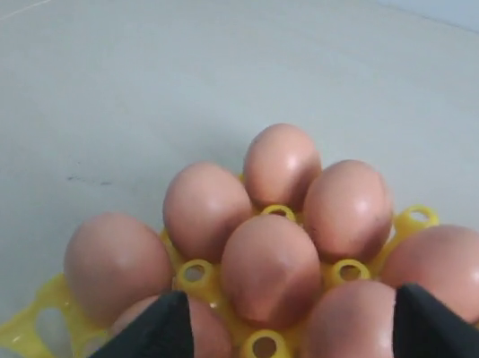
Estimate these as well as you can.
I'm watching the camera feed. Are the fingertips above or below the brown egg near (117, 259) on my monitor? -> below
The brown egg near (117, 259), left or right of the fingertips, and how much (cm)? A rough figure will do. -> 7 to the left
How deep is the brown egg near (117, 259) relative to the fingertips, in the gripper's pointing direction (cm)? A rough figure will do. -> 6
